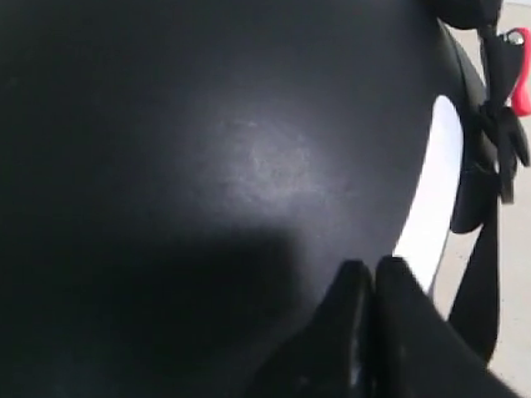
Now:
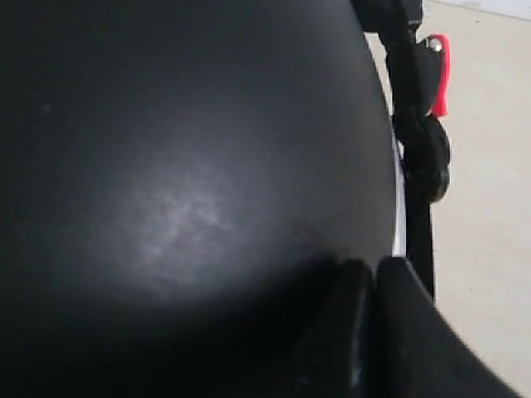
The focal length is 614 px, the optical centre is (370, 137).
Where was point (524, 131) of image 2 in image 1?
out of view
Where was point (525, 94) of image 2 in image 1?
out of view
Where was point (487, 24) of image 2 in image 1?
out of view
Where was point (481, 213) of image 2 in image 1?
out of view
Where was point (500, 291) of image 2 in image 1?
out of view
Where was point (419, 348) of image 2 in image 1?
on the gripper
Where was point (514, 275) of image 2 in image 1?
out of view
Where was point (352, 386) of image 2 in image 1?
on the gripper
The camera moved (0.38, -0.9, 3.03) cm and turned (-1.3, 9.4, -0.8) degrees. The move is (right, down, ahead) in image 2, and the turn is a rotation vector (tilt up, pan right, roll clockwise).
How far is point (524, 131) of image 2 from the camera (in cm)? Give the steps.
In image 1: out of view, so can't triangulate
Depth by eye ≈ 56.4 cm
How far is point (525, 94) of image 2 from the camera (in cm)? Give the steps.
In image 1: out of view, so can't triangulate
Depth by eye ≈ 58.8 cm
